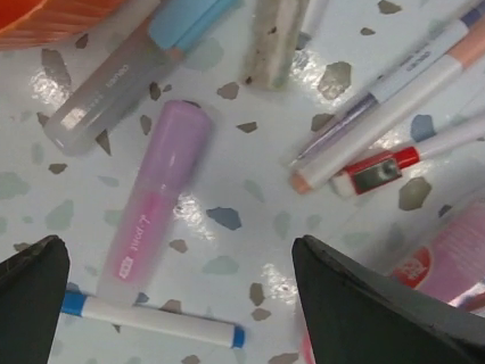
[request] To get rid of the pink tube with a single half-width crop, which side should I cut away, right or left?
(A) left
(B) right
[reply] (B) right
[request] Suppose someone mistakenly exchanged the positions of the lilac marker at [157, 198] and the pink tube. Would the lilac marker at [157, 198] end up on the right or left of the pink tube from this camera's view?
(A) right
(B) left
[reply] (A) right
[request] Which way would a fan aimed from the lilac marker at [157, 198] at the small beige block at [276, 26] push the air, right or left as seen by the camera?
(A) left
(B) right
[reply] (B) right
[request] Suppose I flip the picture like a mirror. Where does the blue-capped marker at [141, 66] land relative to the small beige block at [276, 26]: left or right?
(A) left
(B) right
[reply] (B) right
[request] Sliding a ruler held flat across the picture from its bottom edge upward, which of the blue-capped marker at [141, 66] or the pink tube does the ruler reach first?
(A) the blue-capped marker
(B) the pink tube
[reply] (B) the pink tube
